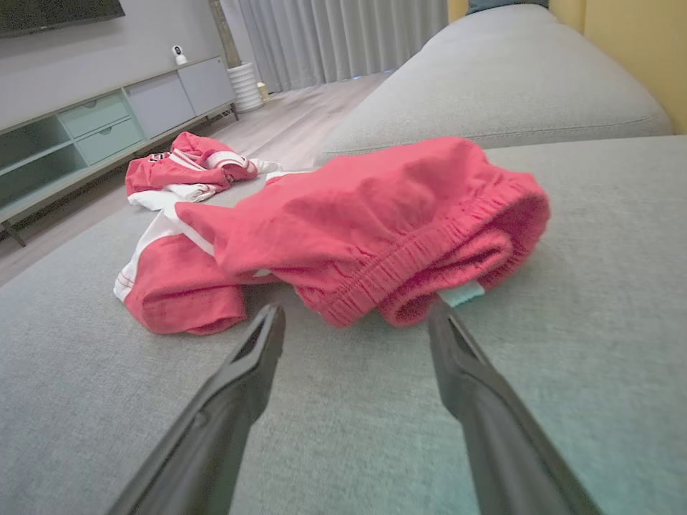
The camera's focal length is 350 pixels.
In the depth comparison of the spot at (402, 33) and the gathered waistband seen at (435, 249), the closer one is the gathered waistband seen at (435, 249).
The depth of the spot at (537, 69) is 26 inches.
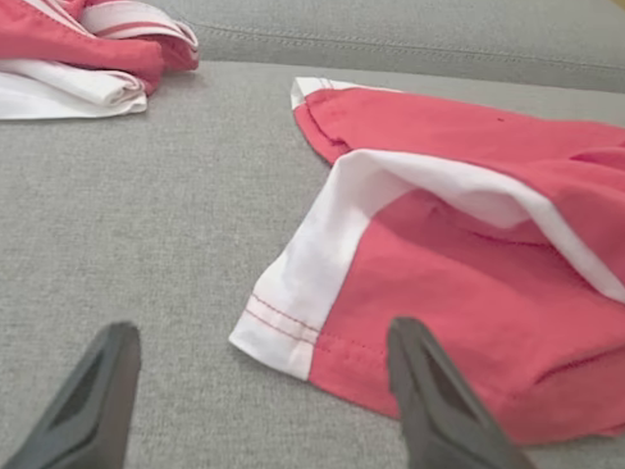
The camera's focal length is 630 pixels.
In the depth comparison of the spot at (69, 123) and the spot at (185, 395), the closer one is the spot at (185, 395).
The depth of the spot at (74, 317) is 8 inches.
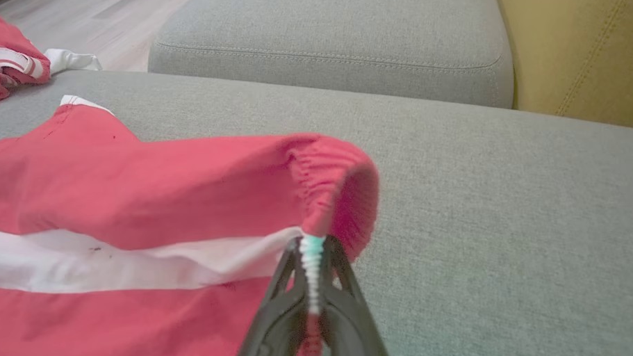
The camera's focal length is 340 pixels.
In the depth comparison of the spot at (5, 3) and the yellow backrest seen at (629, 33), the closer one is the yellow backrest seen at (629, 33).
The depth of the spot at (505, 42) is 20 inches.
